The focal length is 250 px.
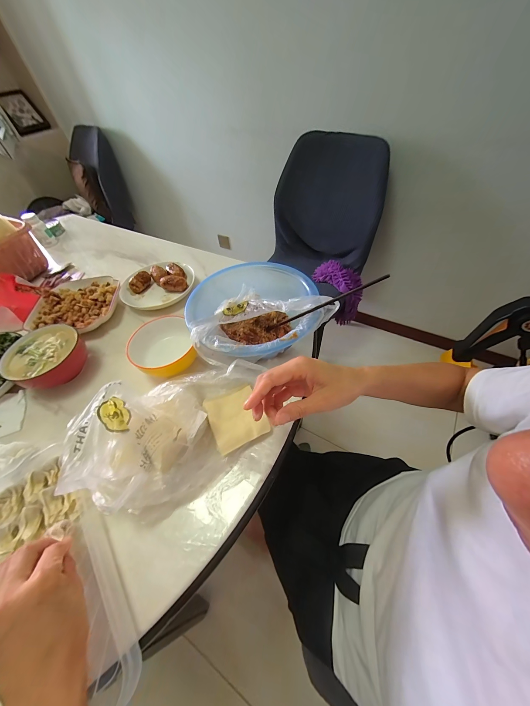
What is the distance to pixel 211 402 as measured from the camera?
403 mm

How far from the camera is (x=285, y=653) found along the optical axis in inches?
30.81

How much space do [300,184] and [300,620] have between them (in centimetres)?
120.4

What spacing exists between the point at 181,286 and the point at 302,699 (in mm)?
1210

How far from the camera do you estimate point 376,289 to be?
140.0 centimetres

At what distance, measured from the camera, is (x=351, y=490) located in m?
0.505

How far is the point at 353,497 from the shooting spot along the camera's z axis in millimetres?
492

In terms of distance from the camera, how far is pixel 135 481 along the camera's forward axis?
0.297 meters

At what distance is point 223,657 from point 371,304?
1.589 meters

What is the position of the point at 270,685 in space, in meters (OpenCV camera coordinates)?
(0.018, 0.993, 0.742)

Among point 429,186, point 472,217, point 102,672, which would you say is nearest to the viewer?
point 102,672

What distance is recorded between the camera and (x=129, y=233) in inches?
32.78

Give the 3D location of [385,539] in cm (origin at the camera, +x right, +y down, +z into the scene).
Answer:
(16.9, 26.2, 34.8)

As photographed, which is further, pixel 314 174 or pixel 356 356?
pixel 356 356

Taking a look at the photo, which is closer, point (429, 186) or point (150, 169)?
point (429, 186)

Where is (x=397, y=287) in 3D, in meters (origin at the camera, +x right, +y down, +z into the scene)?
(0.731, -0.360, 1.375)

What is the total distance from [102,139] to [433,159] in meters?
1.706

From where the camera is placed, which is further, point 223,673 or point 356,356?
point 356,356

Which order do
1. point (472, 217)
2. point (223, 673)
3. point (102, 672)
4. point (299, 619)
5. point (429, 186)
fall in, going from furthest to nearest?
point (472, 217) → point (429, 186) → point (223, 673) → point (299, 619) → point (102, 672)

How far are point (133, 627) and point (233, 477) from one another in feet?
0.573

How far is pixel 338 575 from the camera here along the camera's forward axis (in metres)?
0.379

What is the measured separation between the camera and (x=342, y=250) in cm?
125.5

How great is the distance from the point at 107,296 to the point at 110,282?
0.061 m
